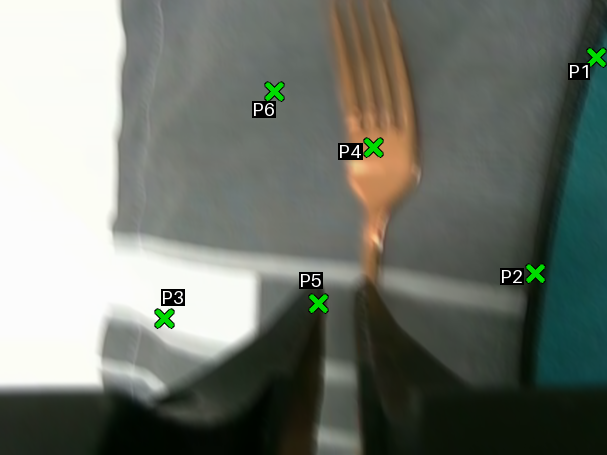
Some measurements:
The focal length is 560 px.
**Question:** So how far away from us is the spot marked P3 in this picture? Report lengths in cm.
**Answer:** 20.8 cm

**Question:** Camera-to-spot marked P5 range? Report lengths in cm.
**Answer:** 13.2 cm

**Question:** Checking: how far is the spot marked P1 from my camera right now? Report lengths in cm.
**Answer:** 11.0 cm

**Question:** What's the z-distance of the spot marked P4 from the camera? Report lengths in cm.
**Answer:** 15.0 cm

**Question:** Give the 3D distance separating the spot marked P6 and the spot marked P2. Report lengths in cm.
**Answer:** 9.6 cm

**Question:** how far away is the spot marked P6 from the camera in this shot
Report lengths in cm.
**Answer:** 17.3 cm

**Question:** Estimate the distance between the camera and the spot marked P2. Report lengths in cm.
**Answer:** 12.0 cm

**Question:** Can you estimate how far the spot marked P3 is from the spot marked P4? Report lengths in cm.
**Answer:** 10.5 cm

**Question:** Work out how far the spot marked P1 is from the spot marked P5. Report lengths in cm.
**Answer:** 8.1 cm

